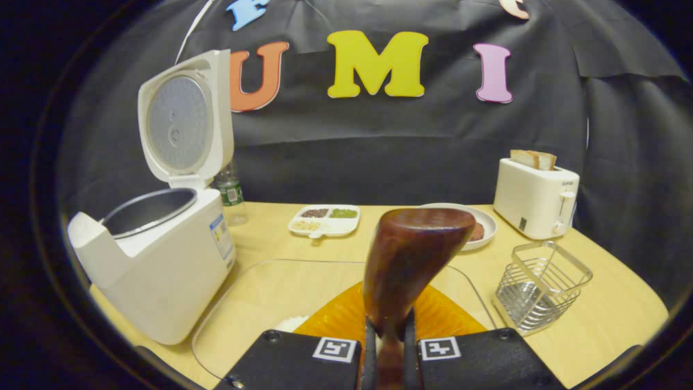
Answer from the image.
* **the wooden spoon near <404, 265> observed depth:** 3 inches
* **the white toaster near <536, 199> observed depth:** 13 inches
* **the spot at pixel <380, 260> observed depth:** 3 inches
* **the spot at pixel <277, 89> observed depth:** 27 inches
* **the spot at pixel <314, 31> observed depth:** 23 inches
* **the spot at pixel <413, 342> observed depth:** 3 inches
